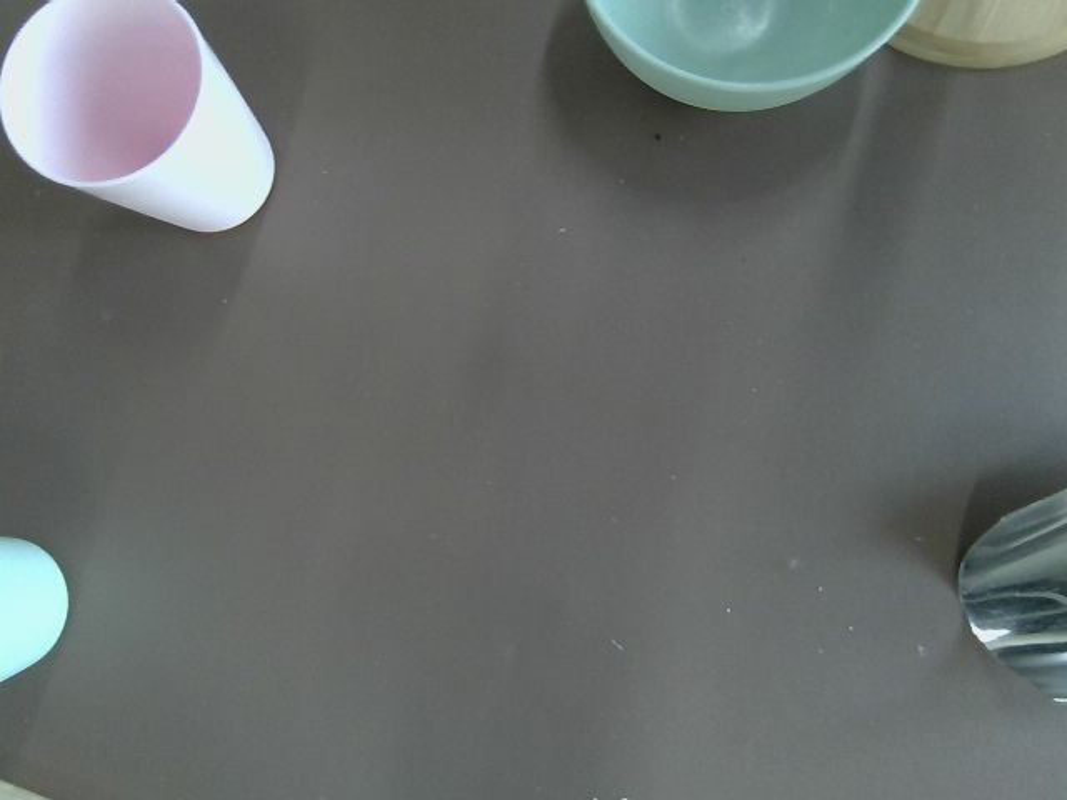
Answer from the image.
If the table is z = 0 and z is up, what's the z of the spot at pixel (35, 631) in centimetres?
~2.3 centimeters.
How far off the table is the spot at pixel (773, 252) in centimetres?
~0.0 centimeters.
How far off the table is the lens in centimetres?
~32.3 centimeters.
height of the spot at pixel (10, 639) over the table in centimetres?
~3.6 centimeters.
